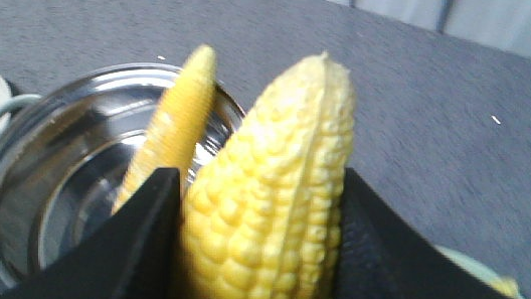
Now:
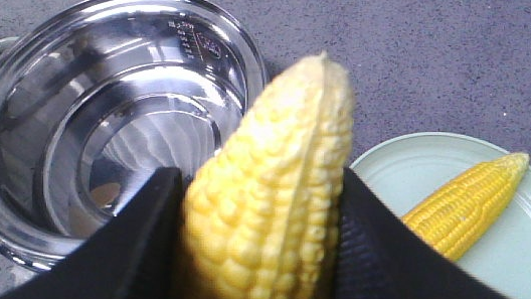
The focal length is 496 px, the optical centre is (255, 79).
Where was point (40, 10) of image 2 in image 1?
[63, 65]
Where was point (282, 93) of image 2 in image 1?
moved
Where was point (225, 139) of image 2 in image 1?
hidden
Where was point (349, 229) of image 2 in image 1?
on the gripper
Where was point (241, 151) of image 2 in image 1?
moved
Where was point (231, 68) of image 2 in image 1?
hidden
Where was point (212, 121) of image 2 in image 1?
hidden
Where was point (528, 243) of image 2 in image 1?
out of view
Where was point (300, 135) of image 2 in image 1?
moved
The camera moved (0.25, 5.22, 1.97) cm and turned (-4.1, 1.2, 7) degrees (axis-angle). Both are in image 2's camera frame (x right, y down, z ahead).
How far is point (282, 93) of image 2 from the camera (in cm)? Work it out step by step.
In image 1: it moved, so can't triangulate
Estimated depth ≈ 10.2 cm
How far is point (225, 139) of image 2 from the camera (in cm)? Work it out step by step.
In image 1: hidden, so can't triangulate
Estimated depth ≈ 45.7 cm
